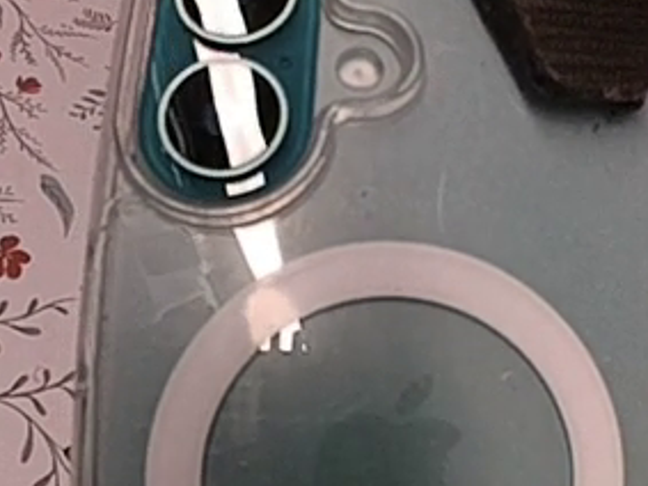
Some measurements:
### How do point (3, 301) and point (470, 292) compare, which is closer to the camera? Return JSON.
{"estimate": "point (470, 292)"}

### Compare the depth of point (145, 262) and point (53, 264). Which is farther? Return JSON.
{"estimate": "point (53, 264)"}

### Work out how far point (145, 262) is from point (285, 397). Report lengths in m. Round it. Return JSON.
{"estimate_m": 0.02}

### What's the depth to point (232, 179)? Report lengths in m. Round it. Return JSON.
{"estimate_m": 0.09}

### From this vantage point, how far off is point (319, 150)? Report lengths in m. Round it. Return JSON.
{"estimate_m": 0.09}

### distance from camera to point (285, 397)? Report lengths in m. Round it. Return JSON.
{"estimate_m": 0.09}

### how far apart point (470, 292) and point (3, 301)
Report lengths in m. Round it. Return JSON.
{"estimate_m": 0.22}

